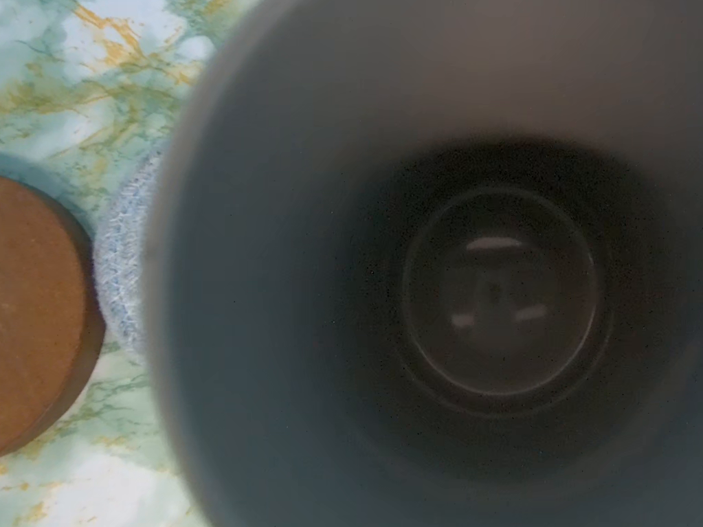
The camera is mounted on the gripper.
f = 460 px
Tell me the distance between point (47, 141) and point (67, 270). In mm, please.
58 mm.
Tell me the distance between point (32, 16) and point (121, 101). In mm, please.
53 mm.
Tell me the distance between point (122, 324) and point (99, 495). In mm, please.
64 mm.
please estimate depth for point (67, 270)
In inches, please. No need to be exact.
9 in.
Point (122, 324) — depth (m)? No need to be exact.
0.22 m.
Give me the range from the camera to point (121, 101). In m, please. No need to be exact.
0.23 m.
